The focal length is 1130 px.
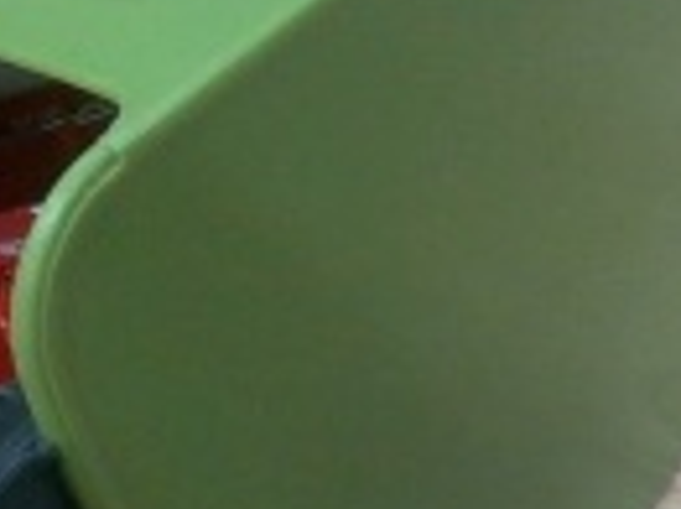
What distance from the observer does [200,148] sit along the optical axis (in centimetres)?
8.3

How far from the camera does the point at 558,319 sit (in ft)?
0.457

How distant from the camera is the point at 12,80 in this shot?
0.205 m

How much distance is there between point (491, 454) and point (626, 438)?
0.146ft

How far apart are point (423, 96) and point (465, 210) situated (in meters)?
0.016

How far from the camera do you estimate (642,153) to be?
0.475 ft

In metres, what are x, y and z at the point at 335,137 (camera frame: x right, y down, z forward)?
(0.000, -0.009, 0.095)

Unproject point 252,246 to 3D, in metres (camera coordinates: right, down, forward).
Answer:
(-0.007, 0.000, 0.091)

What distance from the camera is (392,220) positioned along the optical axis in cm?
10.5

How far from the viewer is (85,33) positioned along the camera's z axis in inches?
3.54

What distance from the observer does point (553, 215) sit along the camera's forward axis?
0.428 ft

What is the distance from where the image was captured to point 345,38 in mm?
92

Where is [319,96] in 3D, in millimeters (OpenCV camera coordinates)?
(-1, -12, 92)

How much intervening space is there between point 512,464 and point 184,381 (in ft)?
0.212

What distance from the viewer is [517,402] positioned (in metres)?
0.137
